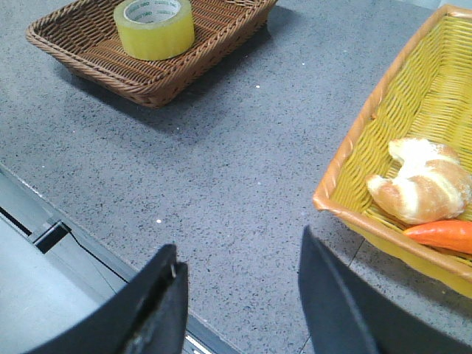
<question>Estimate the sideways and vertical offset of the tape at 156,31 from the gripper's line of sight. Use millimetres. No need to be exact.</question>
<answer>left 110 millimeters, then up 71 millimeters</answer>
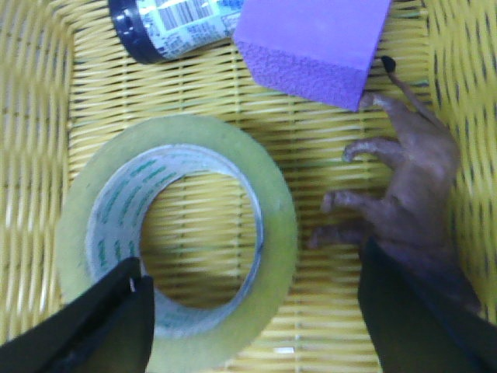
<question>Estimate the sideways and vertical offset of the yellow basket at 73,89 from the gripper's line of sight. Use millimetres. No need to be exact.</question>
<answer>left 116 millimeters, then up 36 millimeters</answer>
